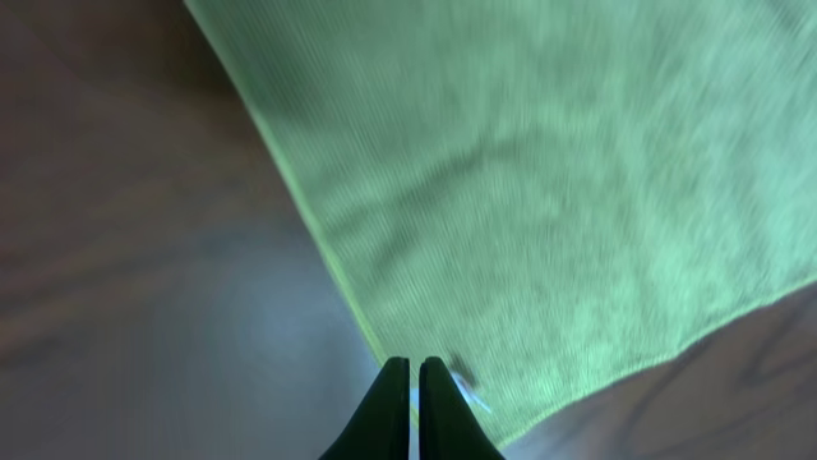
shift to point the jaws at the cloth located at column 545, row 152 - Right 2.4in; up 0.9in.
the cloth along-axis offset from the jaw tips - 4.4in.
